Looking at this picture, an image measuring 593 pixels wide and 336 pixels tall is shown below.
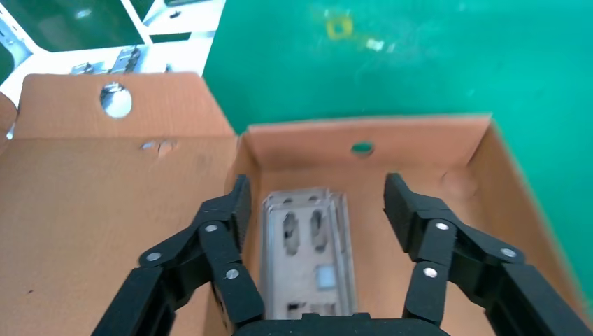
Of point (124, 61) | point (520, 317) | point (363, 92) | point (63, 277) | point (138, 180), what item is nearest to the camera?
point (520, 317)

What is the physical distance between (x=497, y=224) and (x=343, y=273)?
0.112m

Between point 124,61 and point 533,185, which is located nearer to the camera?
point 533,185

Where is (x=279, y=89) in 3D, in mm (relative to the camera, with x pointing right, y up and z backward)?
(-19, 88, -326)

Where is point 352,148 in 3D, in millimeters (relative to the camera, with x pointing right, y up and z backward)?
(44, 18, -239)

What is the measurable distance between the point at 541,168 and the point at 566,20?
22.2cm

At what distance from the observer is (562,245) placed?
0.206 meters

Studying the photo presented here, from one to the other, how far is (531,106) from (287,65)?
0.244 m

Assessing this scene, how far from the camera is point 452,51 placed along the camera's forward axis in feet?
1.090

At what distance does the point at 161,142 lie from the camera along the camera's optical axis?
0.711 feet

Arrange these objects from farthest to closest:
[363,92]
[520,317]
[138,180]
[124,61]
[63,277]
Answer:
1. [124,61]
2. [363,92]
3. [138,180]
4. [63,277]
5. [520,317]

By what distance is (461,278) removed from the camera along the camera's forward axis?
109mm

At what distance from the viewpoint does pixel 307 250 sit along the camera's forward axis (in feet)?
0.713

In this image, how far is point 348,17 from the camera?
0.386 metres

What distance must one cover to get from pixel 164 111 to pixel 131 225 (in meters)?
0.081

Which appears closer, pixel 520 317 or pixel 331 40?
pixel 520 317

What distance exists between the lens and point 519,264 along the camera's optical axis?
0.304 ft

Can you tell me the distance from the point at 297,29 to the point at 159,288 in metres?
0.366

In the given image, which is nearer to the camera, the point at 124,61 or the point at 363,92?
the point at 363,92

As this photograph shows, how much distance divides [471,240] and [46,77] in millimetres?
276

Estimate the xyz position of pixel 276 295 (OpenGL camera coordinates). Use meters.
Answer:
(-0.014, -0.082, -0.203)

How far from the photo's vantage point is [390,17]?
379 millimetres

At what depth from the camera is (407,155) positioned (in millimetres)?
243
